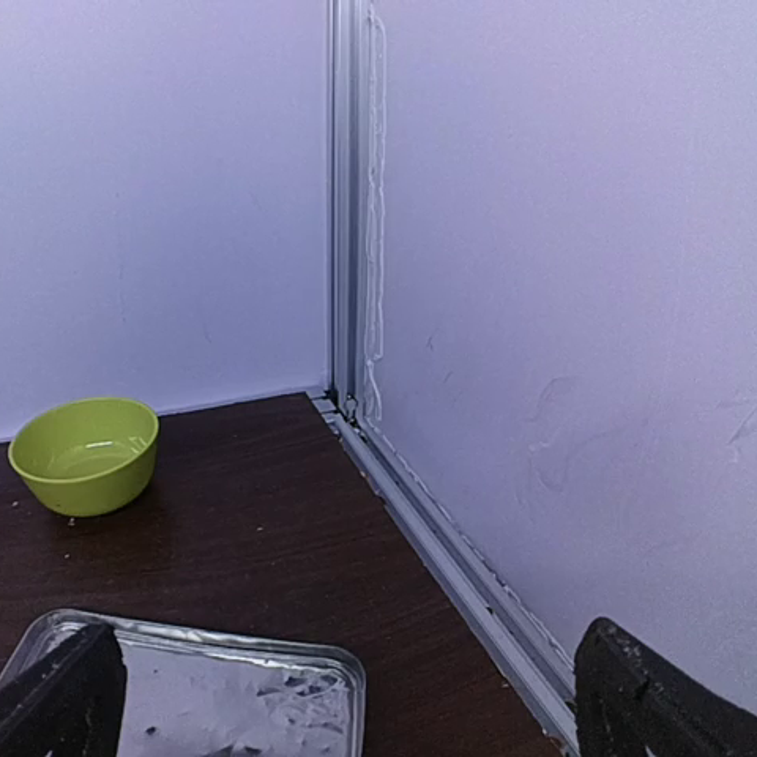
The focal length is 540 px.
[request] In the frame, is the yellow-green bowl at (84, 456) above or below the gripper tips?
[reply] Above.
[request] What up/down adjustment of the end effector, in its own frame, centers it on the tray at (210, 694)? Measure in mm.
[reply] down: 150
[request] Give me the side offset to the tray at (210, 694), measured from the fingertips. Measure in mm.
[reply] left: 66
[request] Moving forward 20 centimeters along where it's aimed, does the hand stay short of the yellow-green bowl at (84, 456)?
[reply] Yes.
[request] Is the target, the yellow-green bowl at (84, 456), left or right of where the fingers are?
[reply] left
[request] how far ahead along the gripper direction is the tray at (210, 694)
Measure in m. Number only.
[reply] 0.083
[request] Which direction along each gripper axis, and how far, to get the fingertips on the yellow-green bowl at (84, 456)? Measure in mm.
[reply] left: 202; down: 125; forward: 262
